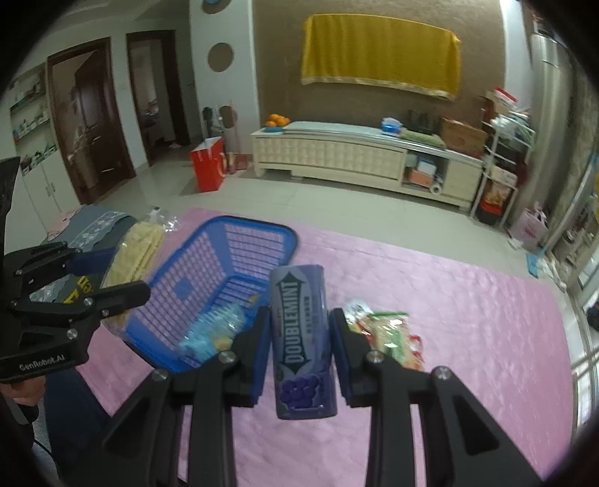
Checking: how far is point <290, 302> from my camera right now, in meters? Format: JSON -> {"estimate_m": 0.105}
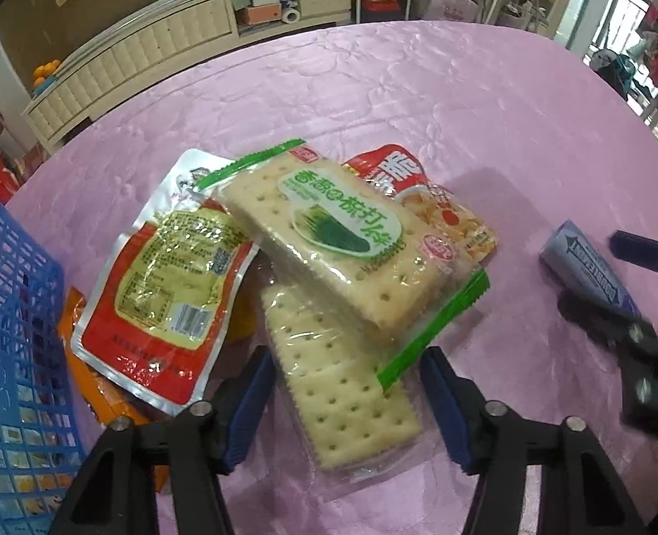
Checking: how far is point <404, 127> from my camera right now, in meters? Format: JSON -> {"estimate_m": 0.170}
